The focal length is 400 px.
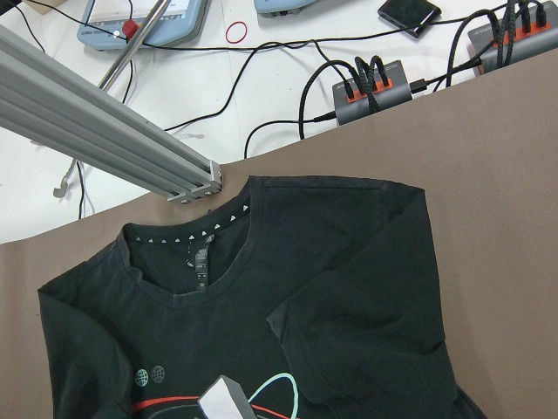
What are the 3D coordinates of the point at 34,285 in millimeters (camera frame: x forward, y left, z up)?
(557, 340, -106)

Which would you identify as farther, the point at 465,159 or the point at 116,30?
the point at 116,30

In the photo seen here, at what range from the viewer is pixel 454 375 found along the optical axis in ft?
1.08

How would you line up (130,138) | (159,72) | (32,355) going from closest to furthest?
(130,138)
(32,355)
(159,72)

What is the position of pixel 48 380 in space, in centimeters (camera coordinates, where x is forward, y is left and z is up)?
(50.3, 29.0, -21.5)

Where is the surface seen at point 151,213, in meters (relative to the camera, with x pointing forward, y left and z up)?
(0.500, 0.160, -0.006)

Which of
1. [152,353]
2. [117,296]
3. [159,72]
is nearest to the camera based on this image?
[152,353]

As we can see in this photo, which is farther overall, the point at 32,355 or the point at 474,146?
the point at 32,355

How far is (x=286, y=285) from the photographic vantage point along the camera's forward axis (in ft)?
1.33

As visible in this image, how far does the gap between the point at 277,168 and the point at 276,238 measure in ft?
0.26

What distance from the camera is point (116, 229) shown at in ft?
1.71

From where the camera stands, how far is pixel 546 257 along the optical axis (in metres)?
0.33

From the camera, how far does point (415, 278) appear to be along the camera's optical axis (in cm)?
35.2

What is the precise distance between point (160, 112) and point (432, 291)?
21.33 inches

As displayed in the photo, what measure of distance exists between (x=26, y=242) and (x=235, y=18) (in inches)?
18.95

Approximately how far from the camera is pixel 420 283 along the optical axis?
34.9 cm

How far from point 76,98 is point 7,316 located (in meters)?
0.43

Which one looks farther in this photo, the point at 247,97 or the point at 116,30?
the point at 116,30

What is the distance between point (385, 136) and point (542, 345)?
22.4 centimetres

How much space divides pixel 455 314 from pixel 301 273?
14.4cm

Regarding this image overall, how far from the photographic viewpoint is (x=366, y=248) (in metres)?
0.38

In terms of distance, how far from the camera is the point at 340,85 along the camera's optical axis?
21.22 inches

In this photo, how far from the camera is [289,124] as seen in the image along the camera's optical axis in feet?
1.91
